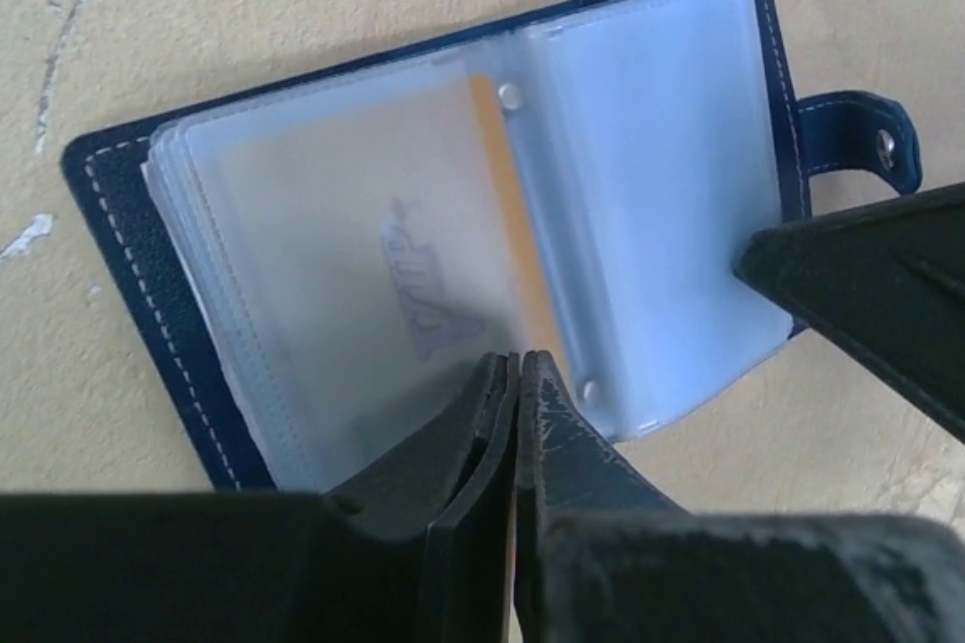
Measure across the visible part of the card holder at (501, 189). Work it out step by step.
Physical span ≈ 17.2 cm
Opposite edges: (147, 344), (913, 132)
Span in the image = √((913 − 147)² + (344 − 132)²) = 795 px
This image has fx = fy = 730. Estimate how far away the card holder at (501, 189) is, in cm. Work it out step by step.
Distance from the camera = focal length × physical span ÷ span in the image = 730 × 17.2 ÷ 795 = 15.8 cm
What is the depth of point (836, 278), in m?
0.161
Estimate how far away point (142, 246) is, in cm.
12.1
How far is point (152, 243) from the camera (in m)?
0.122
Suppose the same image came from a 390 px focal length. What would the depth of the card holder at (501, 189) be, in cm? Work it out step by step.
Distance from the camera = focal length × physical span ÷ span in the image = 390 × 17.2 ÷ 795 = 8.4 cm
